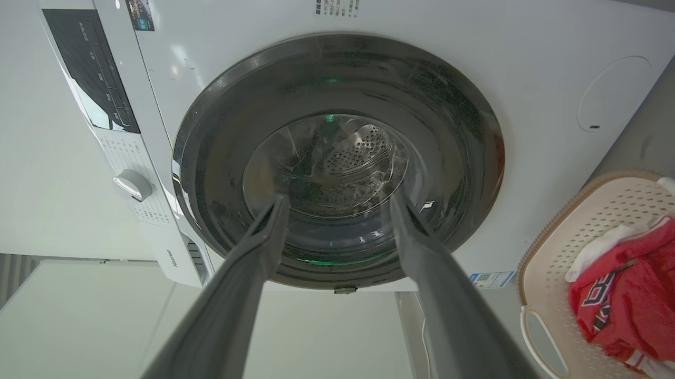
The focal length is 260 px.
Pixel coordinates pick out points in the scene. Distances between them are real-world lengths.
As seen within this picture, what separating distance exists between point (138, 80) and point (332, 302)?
1.328 meters

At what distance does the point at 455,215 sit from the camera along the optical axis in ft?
1.472

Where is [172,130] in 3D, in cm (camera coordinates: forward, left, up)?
(37.6, 23.4, 8.0)

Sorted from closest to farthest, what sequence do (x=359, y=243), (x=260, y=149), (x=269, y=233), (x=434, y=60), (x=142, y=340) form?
1. (x=269, y=233)
2. (x=434, y=60)
3. (x=260, y=149)
4. (x=359, y=243)
5. (x=142, y=340)

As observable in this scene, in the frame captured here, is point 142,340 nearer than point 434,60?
No

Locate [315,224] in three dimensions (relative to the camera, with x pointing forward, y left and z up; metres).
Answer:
(0.541, 0.039, -0.082)

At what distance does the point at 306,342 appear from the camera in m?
1.237

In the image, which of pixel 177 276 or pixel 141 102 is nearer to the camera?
pixel 141 102

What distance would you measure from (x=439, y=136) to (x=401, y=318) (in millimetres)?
1333

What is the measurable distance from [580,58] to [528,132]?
113 millimetres

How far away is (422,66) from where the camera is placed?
0.925ft

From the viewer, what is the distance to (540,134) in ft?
1.317

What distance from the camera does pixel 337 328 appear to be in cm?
130.7

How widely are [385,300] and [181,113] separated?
1426 mm

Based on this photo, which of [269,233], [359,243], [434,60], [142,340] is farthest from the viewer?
[142,340]

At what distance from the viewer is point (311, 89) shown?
30.4 cm

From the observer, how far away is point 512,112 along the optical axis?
374 mm

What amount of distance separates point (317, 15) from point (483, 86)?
0.234m

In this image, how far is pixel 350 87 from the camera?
0.304 m

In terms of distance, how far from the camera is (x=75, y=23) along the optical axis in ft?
1.014

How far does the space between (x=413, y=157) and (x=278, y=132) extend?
0.215 meters

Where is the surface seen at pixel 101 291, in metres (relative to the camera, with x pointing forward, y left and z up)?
(1.225, 1.129, -0.522)

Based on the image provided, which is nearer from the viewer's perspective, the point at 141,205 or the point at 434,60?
the point at 434,60
